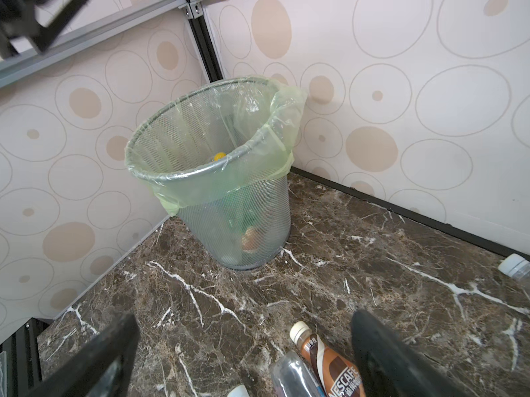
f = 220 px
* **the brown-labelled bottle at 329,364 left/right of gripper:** right
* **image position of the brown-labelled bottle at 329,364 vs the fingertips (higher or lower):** lower
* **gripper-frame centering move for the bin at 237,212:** 1 centimetre left and 9 centimetres down
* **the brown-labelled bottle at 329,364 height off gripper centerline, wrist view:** 24 centimetres down
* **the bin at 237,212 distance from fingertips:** 25 centimetres
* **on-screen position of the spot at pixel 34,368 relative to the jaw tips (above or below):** below
